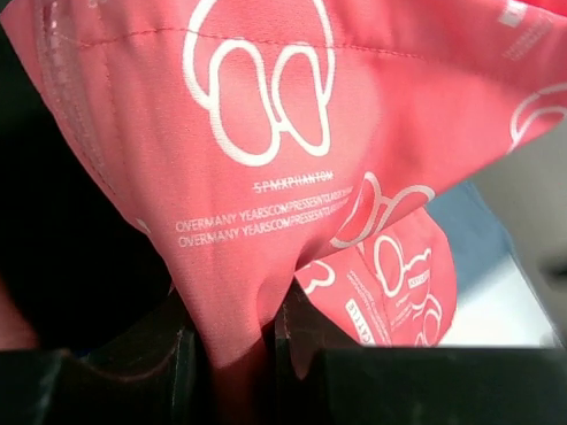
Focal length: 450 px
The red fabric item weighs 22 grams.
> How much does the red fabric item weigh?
22 grams
> need distance the cloth at (286, 116) to the spot at pixel (107, 97)
Roughly is fine.
Around 38 mm.
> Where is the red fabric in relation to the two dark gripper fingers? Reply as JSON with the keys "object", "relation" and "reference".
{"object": "red fabric", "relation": "held between", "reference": "dark gripper fingers"}
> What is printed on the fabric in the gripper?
It has white rounded outline shapes and small lines of white capital lettering.
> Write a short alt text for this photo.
A gripper pinches a piece of red fabric printed with white outlines and lettering.
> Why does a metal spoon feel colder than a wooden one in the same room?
Metal conducts heat away from your hand faster than wood does.
